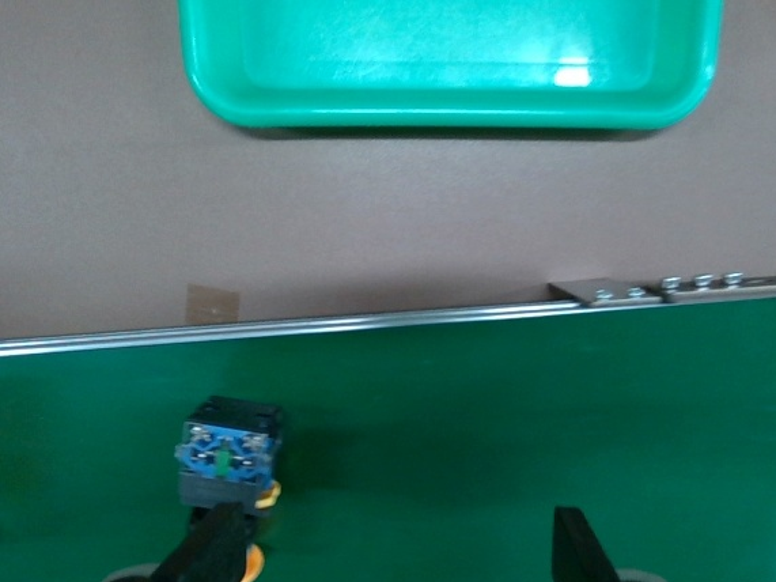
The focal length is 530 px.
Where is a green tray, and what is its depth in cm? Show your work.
Position in the image: (627, 64)
Endpoints: (185, 64), (715, 64)
Size in the image = 715 - 185 = 530 px
Actual size ≈ 25.2 cm
Depth = focal length × actual size / size in the image = 530 × 25.2 / 530 = 25.2 cm
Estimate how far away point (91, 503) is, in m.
0.242
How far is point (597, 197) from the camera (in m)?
0.285
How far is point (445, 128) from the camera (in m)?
0.276
